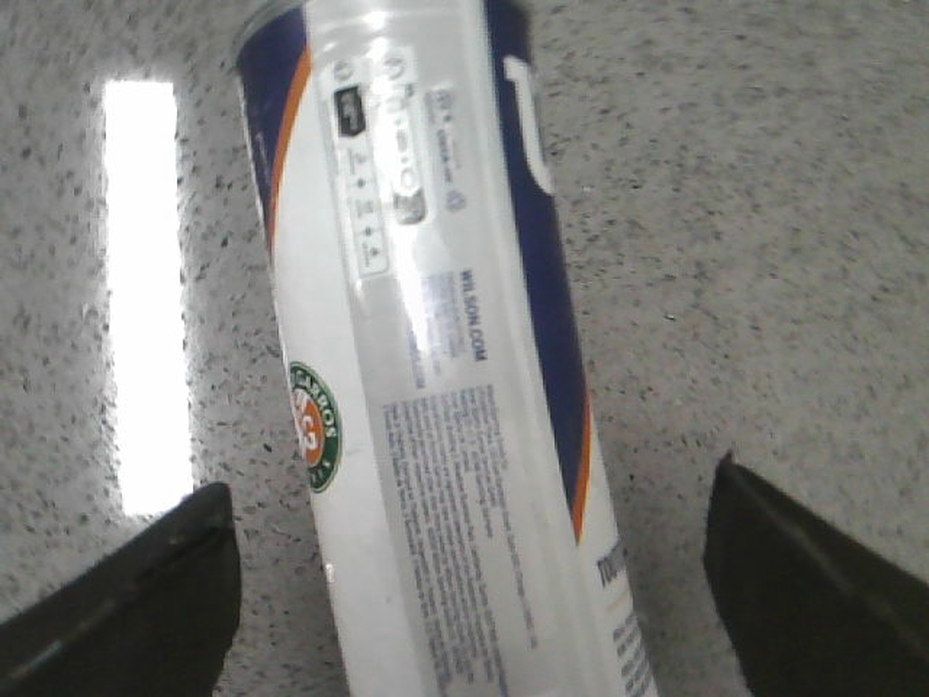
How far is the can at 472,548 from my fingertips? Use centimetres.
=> 1.3
